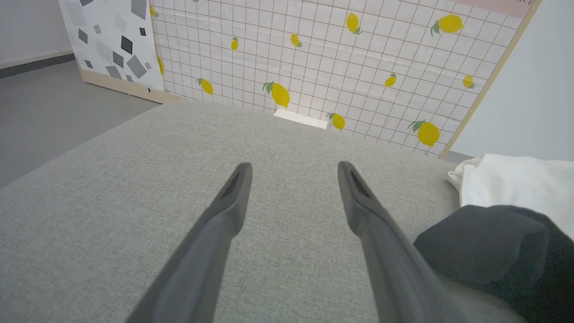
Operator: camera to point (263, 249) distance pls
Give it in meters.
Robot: about 0.185 meters
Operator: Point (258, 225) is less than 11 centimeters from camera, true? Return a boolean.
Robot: false
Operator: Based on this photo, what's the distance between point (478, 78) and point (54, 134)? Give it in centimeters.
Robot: about 154.3 centimeters
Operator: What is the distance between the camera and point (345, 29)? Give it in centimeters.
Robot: about 71.4 centimeters
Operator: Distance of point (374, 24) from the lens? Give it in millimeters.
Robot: about 686 millimeters
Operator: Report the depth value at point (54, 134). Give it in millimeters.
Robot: about 817 millimeters
